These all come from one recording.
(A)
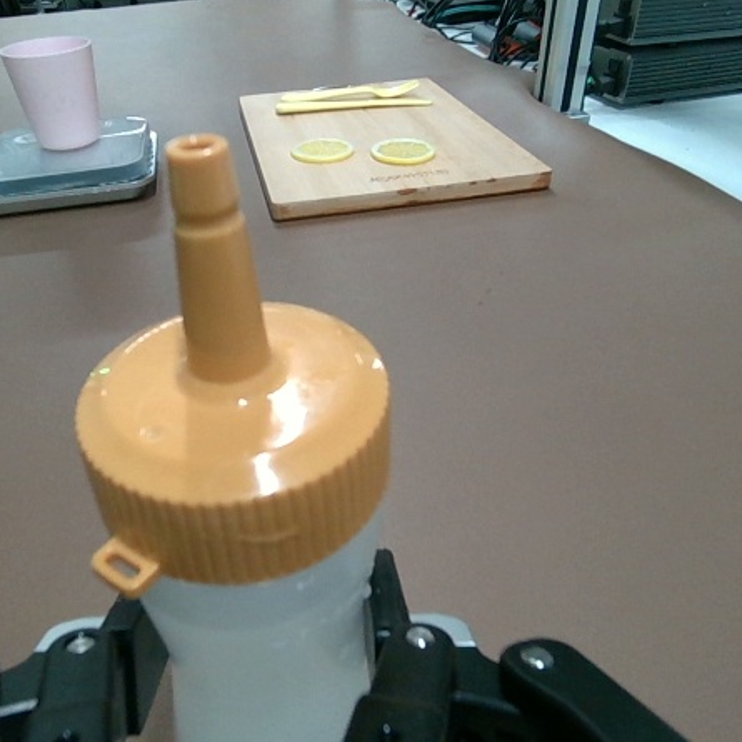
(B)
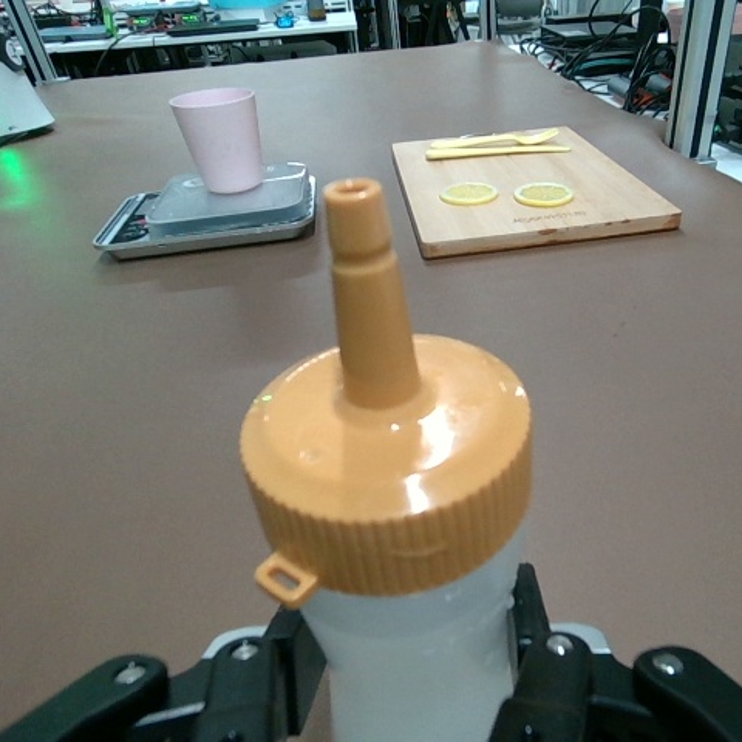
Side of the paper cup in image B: left.
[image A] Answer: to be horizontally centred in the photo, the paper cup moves right.
